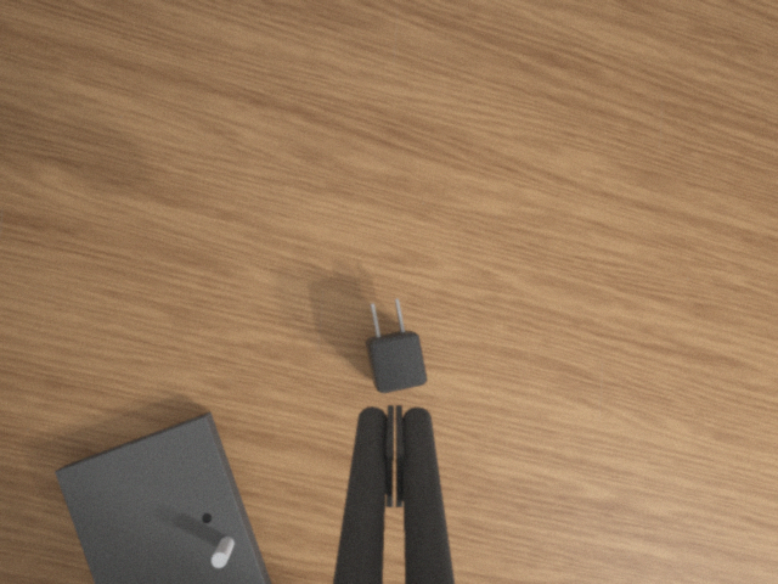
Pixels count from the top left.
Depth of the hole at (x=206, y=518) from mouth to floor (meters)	0.004
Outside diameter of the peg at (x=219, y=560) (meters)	0.007
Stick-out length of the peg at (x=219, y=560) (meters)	0.015
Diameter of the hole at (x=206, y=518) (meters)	0.005
